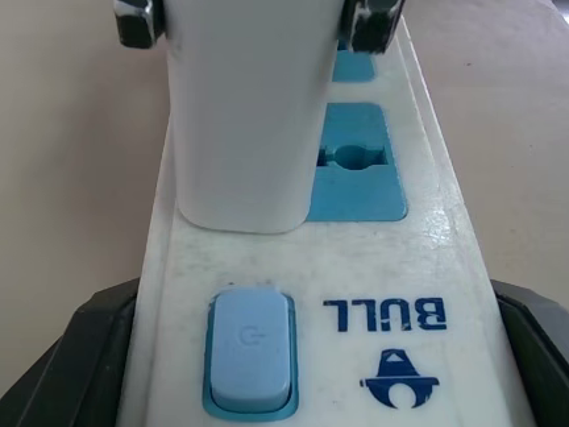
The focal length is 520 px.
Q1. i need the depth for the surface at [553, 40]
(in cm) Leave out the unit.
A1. 18.0

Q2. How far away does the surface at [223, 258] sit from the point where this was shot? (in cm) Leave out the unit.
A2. 8.7

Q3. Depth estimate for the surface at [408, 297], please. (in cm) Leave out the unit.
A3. 8.4

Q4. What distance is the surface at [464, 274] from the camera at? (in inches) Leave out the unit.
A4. 3.4

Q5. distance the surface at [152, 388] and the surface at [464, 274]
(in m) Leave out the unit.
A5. 0.053

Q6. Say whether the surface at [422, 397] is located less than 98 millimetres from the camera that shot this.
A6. yes

